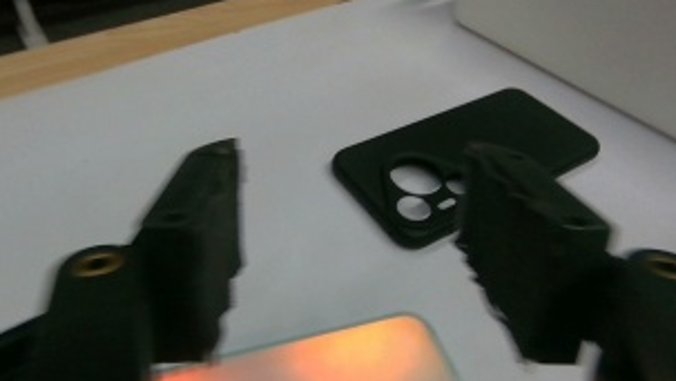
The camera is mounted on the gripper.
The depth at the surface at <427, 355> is 0.21 m.
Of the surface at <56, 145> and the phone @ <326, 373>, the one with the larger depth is the surface at <56, 145>.
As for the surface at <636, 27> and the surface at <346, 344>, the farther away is the surface at <636, 27>.
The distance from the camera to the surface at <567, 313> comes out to 0.08 m.
